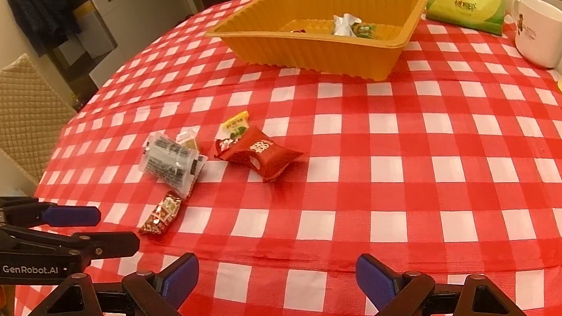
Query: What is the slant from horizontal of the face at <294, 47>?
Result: Roughly 73°
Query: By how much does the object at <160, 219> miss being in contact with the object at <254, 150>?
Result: Roughly 5.2cm
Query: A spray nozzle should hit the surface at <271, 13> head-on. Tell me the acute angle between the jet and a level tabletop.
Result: Roughly 15°
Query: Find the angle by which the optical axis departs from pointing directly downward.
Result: Roughly 44°
